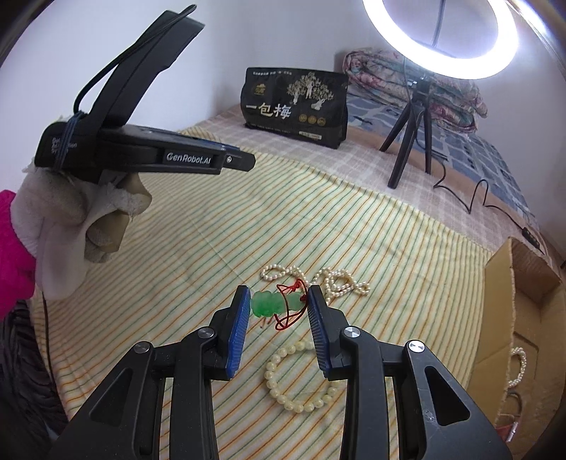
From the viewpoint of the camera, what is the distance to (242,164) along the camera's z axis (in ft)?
0.616

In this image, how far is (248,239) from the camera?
234 millimetres

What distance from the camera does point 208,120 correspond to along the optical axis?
501 millimetres

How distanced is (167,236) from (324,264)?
7.17 inches

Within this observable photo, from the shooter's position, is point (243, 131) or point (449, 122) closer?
point (243, 131)

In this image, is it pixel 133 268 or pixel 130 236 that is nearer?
pixel 133 268

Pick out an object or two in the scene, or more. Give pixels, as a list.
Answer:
- sleeve [12,248]

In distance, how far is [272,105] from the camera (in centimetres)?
39.7

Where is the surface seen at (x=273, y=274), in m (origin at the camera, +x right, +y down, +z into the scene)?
(-0.005, 0.037, 0.204)

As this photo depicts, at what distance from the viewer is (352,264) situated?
0.690 ft

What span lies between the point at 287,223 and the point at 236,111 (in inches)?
18.03

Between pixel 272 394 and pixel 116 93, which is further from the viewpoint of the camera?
pixel 272 394

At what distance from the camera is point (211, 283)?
0.198 metres

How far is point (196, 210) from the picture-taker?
264 mm

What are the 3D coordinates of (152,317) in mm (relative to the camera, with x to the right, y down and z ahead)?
(-120, 78, 172)

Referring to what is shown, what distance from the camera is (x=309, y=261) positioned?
8.41 inches

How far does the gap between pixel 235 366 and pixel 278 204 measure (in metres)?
0.223

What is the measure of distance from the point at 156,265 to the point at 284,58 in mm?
774
